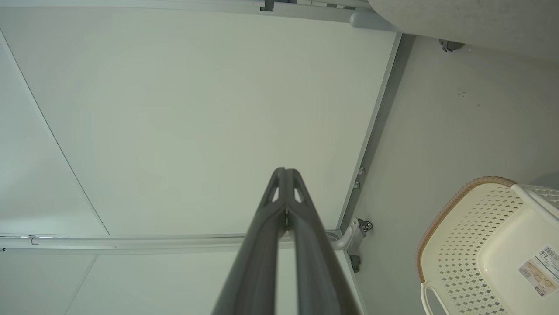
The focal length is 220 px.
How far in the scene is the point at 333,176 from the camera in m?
0.947

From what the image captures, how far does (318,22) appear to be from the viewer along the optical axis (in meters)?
0.628

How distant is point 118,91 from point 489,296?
1112 millimetres

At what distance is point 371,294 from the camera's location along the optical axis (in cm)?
93.1

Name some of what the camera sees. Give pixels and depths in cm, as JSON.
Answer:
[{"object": "basket", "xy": [484, 245], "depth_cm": 43.1}]

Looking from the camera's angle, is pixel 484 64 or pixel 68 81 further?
pixel 68 81

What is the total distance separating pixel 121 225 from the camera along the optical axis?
102.2 centimetres

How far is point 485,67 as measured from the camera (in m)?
0.457

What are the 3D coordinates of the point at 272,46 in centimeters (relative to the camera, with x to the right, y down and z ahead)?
(-2.1, -33.7, 65.4)

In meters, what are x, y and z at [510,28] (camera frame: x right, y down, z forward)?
(0.195, -0.108, 0.168)

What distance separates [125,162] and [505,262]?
1.159 m

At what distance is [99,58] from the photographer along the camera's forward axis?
633 mm

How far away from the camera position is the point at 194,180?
90.3cm

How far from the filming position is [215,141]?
2.669ft

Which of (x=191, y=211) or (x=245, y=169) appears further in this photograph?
(x=191, y=211)

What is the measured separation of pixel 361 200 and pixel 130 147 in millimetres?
1018

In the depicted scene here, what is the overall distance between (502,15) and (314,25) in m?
0.548

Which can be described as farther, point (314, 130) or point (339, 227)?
point (339, 227)
